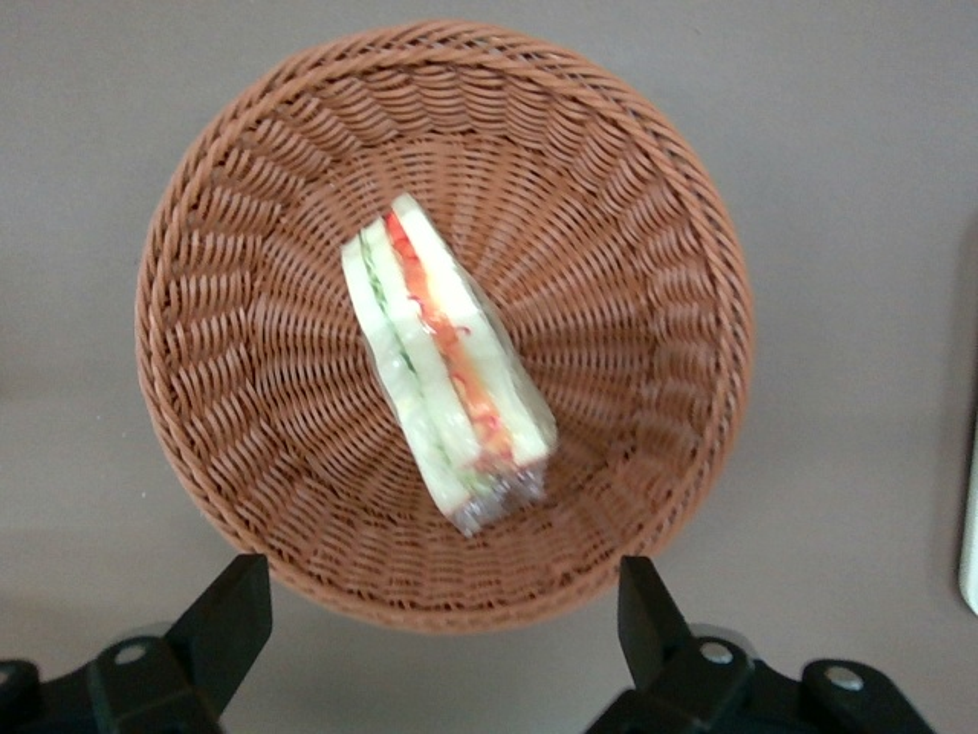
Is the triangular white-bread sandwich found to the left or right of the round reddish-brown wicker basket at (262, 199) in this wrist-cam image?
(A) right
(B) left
(A)

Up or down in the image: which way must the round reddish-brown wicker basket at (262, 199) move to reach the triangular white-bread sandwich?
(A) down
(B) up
(A)

